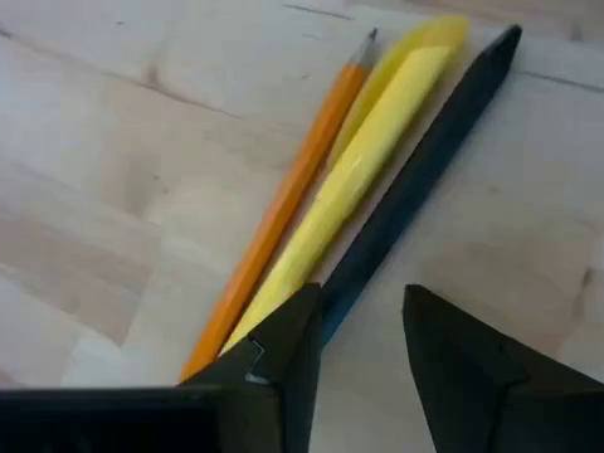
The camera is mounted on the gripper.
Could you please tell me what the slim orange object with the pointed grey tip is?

A pencil

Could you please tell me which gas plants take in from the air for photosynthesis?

Plants take in carbon dioxide for photosynthesis.

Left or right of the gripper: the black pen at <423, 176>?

Right.

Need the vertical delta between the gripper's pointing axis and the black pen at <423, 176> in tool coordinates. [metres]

Up 0.030 m.

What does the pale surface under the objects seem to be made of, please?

Wood

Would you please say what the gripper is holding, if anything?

The gripper's jaws are apart and it doesn't appear to be holding anything.

